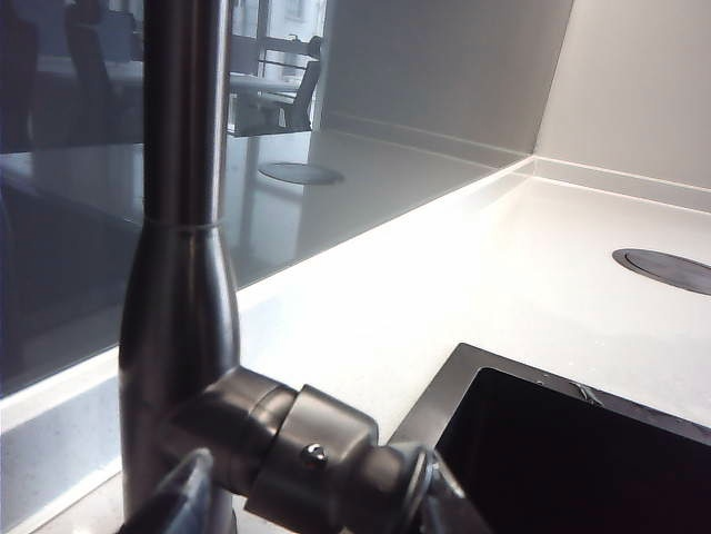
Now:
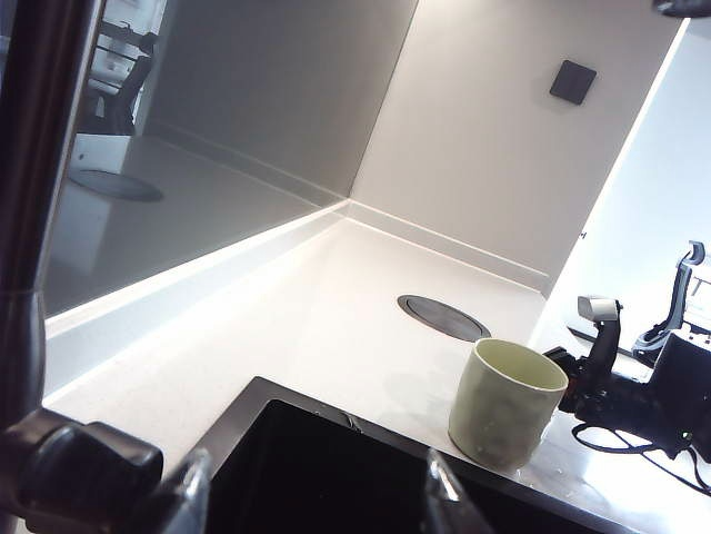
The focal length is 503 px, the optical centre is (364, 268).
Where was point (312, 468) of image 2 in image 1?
[541, 447]
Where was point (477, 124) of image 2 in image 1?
[689, 35]
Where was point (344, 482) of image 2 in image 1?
[585, 465]
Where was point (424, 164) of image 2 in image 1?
[624, 97]
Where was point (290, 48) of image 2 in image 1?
out of view
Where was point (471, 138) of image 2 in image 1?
[684, 54]
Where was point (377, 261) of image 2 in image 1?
[577, 217]
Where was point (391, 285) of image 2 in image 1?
[603, 240]
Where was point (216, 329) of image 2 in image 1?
[410, 297]
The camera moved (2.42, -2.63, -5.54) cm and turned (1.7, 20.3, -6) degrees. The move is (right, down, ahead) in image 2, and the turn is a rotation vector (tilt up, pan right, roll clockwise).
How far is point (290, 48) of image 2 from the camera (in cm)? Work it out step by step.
In image 1: out of view, so can't triangulate
Depth by eye ≈ 61.1 cm
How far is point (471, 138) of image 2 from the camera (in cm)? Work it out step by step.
In image 1: (684, 54)
Lens distortion: small
With the camera's turn undone = (684, 54) rotated by (-1.7, -20.3, 6) degrees = (487, 121)
Shift in y = 121 - 138 = -17 px
Pixels from centre = 121 - 268 = -147 px
Depth = (focal length * move down - pixels from centre * move ahead) / shift = (503 * (-2.63) - (-147) * (-5.54)) / (-17) = (-1322.89 - 814.38) / (-17) = -2137.27 / (-17) = 125.7 cm
